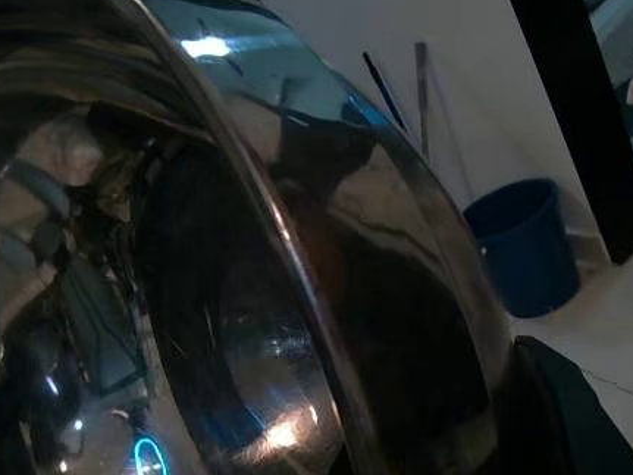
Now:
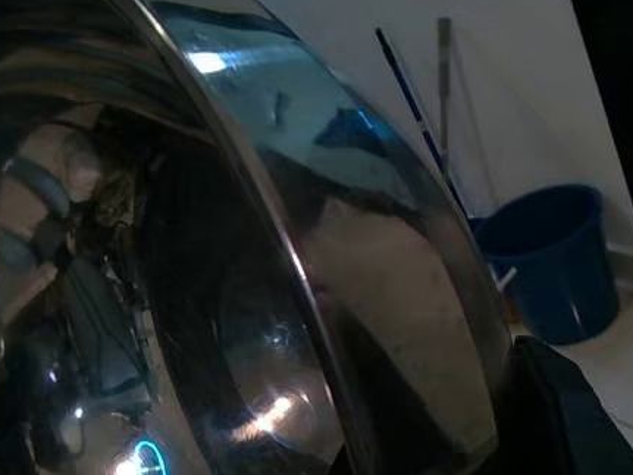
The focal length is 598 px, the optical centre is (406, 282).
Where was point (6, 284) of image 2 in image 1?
moved
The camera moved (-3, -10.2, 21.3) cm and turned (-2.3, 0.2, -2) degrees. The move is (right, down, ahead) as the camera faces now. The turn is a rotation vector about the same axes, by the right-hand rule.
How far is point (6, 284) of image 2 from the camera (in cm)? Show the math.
Same point in image 1: it moved, so can't triangulate
Estimated depth ≈ 17.3 cm
